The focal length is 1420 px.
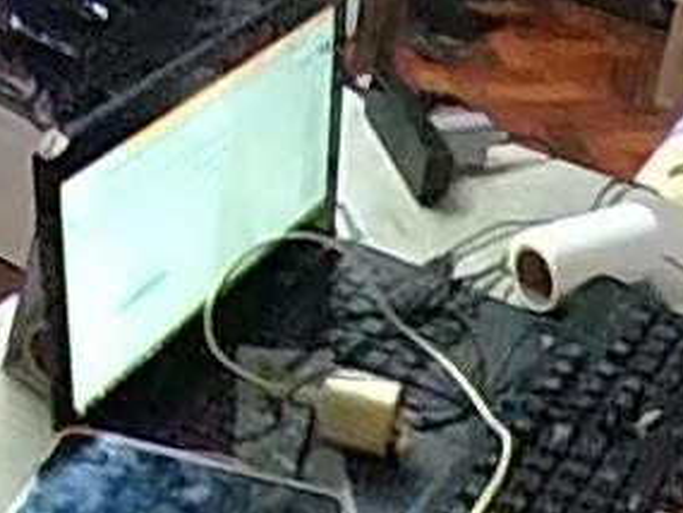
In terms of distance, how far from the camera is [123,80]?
1.178m

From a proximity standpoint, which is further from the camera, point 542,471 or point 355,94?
point 355,94

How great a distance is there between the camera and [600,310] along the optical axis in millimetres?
968

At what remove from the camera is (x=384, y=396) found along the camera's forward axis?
85.7 centimetres

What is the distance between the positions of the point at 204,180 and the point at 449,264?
20.0 centimetres

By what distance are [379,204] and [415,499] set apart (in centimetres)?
32.3

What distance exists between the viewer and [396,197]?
1128 millimetres

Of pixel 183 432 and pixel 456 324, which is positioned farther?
pixel 456 324

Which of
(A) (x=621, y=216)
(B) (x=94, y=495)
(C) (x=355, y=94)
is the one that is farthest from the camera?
(C) (x=355, y=94)

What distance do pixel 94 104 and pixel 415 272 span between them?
0.333 metres

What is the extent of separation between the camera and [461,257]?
1.086 m

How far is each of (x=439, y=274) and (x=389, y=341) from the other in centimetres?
11.5

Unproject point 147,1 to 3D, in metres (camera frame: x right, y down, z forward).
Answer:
(-0.159, -0.208, 1.153)

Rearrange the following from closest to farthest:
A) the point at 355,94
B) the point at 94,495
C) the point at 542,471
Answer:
the point at 94,495, the point at 542,471, the point at 355,94

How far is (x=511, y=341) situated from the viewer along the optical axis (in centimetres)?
96.4

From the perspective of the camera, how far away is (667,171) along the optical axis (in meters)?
1.429

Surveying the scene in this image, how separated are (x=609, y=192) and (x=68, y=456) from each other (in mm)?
591

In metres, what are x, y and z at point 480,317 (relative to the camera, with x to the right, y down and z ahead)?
(0.097, 0.043, 0.990)

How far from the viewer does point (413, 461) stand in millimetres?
899

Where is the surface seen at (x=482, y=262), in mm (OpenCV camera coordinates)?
(108, 5, 1077)

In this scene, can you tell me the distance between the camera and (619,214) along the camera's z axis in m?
1.084

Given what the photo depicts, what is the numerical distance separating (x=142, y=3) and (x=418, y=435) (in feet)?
1.506

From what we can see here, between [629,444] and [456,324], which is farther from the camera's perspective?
[456,324]
